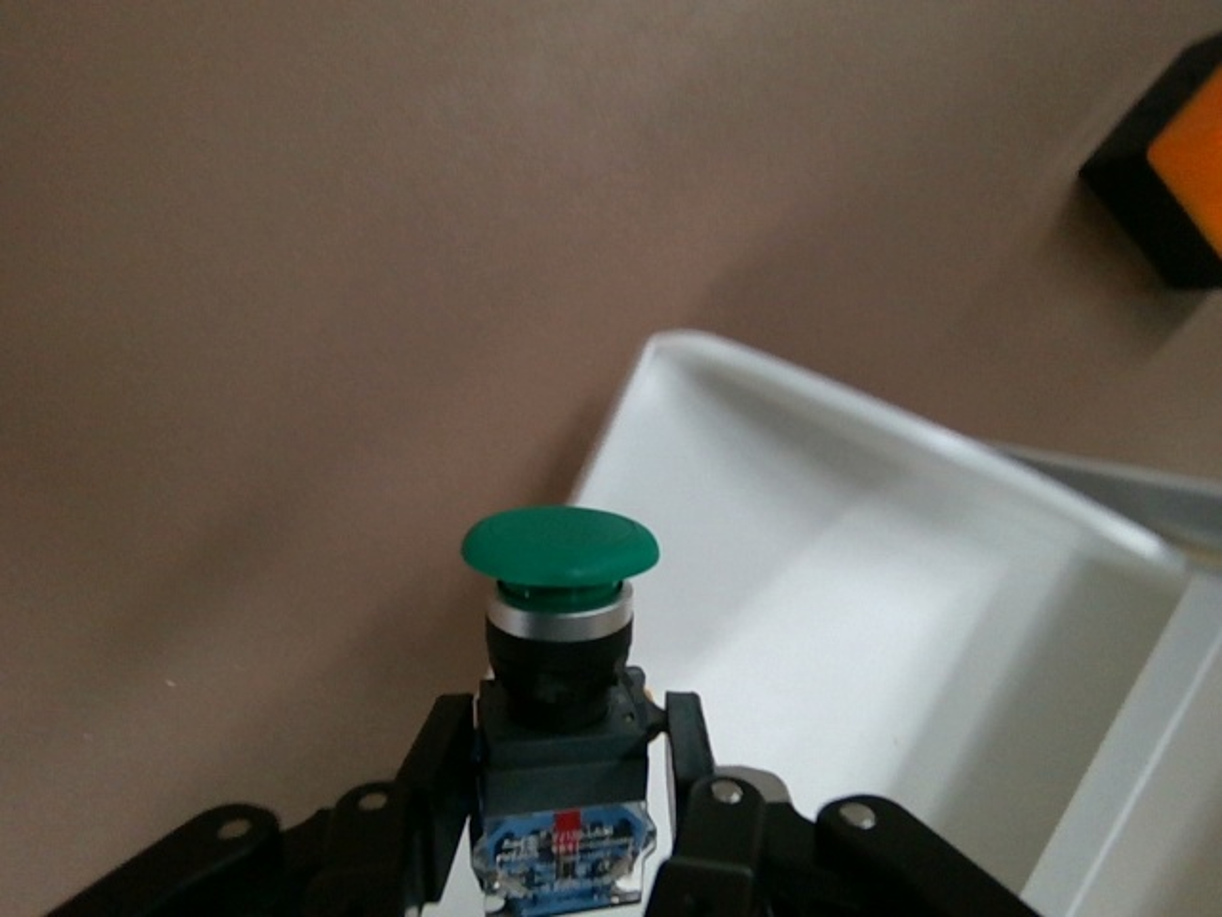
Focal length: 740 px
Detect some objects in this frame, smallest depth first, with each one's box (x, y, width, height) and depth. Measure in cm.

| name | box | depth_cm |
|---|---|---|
| white plastic tray | [575, 332, 643, 583] | 22.5 |
| orange and black block | [1081, 34, 141, 254] | 27.5 |

